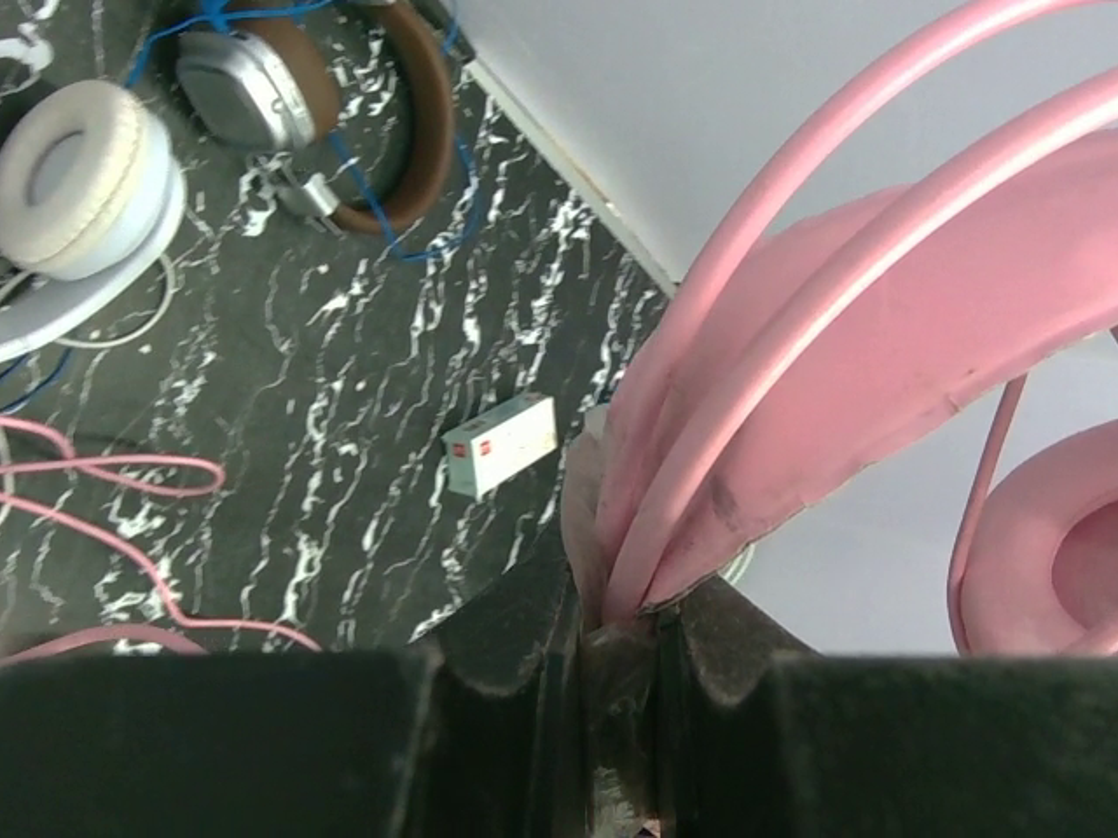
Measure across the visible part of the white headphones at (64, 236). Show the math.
Actual span ≈ 13.1 cm
Opposite edges: (1, 362), (134, 97)
Apparent span = √((134 − 1)² + (362 − 97)²) = 297 px
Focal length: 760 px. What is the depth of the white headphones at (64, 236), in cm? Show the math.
Depth = focal length × actual span / apparent span = 760 × 13.1 / 297 = 33.5 cm
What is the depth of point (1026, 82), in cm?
51.8
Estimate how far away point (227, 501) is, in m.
0.482
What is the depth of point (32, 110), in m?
0.338
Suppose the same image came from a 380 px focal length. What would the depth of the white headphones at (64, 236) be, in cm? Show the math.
Depth = focal length × actual span / apparent span = 380 × 13.1 / 297 = 16.8 cm
